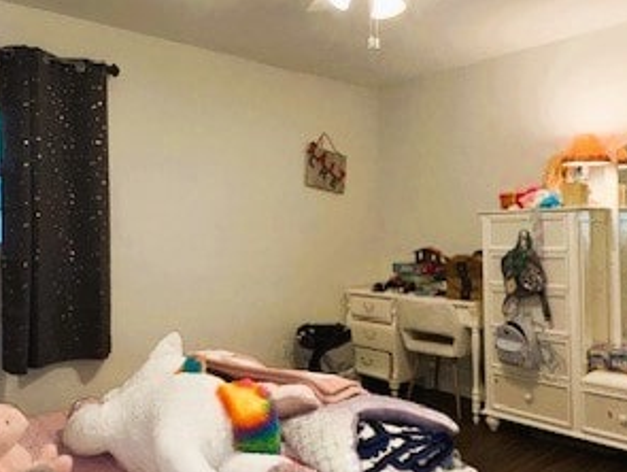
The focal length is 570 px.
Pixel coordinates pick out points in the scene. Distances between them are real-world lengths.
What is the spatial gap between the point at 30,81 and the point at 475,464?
291cm

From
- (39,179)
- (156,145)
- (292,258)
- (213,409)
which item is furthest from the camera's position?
(292,258)

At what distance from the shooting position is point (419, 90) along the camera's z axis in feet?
14.0

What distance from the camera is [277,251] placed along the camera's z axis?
153 inches

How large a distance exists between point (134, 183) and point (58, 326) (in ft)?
2.86

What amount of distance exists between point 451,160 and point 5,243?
114 inches

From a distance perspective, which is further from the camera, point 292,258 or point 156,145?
point 292,258

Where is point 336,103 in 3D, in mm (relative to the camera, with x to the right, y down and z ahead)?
(160, -994, 4278)

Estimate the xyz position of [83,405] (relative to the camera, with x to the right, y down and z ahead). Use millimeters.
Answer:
(-755, 551, 1824)

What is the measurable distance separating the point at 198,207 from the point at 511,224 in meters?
1.82

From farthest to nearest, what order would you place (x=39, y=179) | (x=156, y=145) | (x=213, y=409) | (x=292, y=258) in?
(x=292, y=258)
(x=156, y=145)
(x=39, y=179)
(x=213, y=409)

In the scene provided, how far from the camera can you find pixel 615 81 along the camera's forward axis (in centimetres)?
330

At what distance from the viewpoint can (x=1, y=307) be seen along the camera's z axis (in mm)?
2671

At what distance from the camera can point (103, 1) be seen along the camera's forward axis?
273 centimetres

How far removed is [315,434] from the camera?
1.50m

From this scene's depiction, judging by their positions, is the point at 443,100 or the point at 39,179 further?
the point at 443,100

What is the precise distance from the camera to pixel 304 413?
1.65m

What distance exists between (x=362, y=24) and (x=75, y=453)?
99.6 inches

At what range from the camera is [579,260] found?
9.98ft

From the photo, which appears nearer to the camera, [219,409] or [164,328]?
[219,409]

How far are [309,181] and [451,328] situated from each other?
1396mm

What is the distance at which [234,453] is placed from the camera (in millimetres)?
1454

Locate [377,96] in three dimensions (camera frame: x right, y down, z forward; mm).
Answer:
(489, -1104, 4551)
